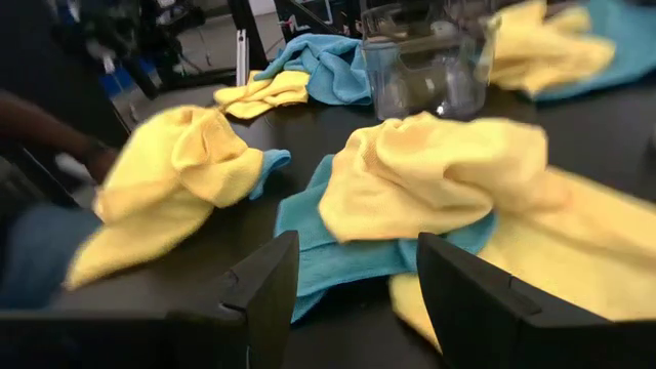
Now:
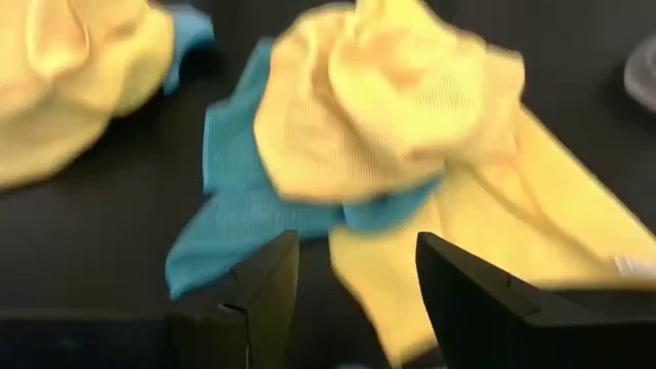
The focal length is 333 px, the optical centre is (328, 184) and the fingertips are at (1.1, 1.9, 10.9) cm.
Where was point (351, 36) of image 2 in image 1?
[390, 127]
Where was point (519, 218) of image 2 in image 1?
[593, 254]
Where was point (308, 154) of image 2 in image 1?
[363, 208]
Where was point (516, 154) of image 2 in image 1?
[568, 202]
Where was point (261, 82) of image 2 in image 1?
[325, 181]
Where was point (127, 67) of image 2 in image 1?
[228, 174]
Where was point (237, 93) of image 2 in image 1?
[306, 190]
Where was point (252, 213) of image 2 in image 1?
[318, 267]
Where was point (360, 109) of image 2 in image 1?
[403, 160]
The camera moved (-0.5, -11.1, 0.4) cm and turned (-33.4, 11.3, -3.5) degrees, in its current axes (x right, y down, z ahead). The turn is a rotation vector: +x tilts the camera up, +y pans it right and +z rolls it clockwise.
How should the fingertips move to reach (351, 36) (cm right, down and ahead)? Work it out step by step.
Match in image 1: (390, 127)
Lens distortion: small
Corrected for the turn = (390, 127) rotated by (33.4, -11.3, 3.5) degrees = (343, -120)
Shift in y = -120 - 36 = -156 px
Pixels from centre = -120 - 184 = -304 px
Depth = (focal length * move down - pixels from centre * move ahead) / shift = (333 * (-11.1) - (-304) * 0.4) / (-156) = (-3696.3 - (-121.6)) / (-156) = -3574.7 / (-156) = 22.9 cm
Right of the camera = (x - centre x) * depth / focal length = (351 - 328) * 22.9 / 333 = 1.6 cm
Down from the camera = (y - centre y) * depth / focal length = (36 - 184) * 22.9 / 333 = -10.2 cm
From the fingertips = (right, down, depth) - fingertips = (1.6, -10.2, 22.9) - (1.1, 1.9, 10.9) = (0.5, -12.1, 12.0) cm
Between the fingers? no
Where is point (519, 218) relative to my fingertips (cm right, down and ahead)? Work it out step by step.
Match in image 1: (593, 254)
Lens distortion: small
Corrected for the turn = (593, 254) rotated by (33.4, -11.3, 3.5) degrees = (507, 69)
Shift in y = 69 - 218 = -149 px
Pixels from centre = 69 - 184 = -115 px
Depth = (focal length * move down - pixels from centre * move ahead) / shift = (333 * (-11.1) - (-115) * 0.4) / (-149) = (-3696.3 - (-46)) / (-149) = -3650.3 / (-149) = 24.5 cm
Right of the camera = (x - centre x) * depth / focal length = (519 - 328) * 24.5 / 333 = 14.1 cm
Down from the camera = (y - centre y) * depth / focal length = (218 - 184) * 24.5 / 333 = 2.5 cm
From the fingertips = (right, down, depth) - fingertips = (14.1, 2.5, 24.5) - (1.1, 1.9, 10.9) = (13.0, 0.6, 13.6) cm
Between the fingers? no
